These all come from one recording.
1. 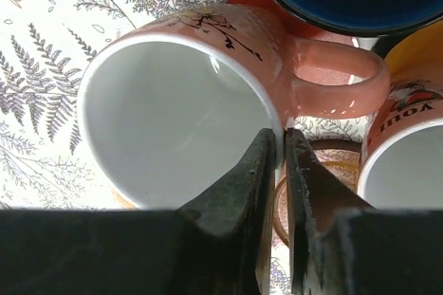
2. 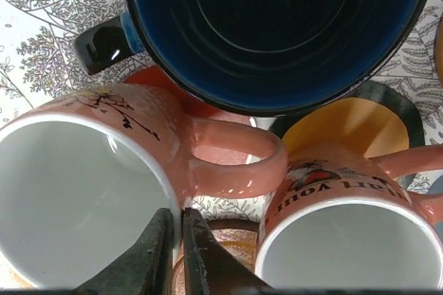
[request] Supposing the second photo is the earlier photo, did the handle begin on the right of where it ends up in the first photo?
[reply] No
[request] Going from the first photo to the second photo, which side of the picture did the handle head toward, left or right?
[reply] Left
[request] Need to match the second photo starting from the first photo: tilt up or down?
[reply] Up
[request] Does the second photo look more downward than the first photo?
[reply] No
